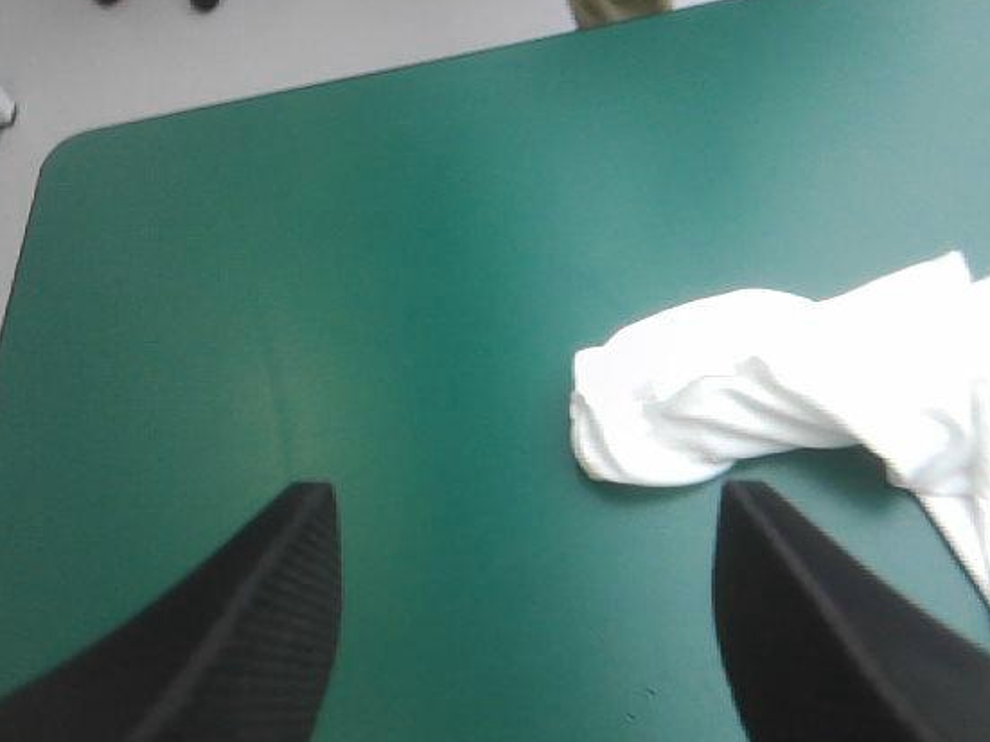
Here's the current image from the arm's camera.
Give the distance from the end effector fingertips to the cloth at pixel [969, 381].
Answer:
Roughly 37.3 centimetres.
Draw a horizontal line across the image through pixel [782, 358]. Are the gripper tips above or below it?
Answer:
Below.
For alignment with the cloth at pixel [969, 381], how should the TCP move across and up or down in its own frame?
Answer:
21.3 centimetres right, 11.2 centimetres down.
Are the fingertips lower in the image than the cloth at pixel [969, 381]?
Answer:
Yes.
